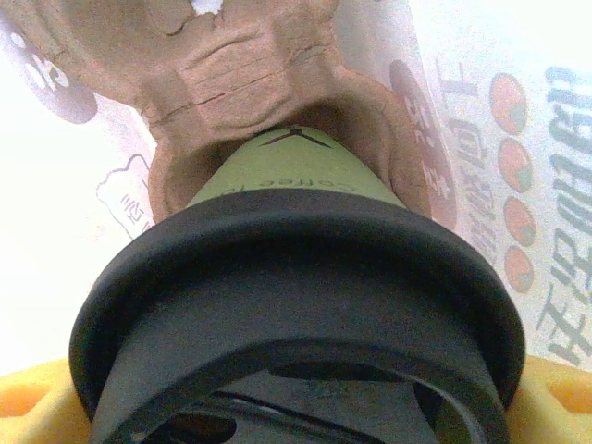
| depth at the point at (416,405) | 7 cm |
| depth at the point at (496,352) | 7 cm |
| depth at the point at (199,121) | 14 cm |
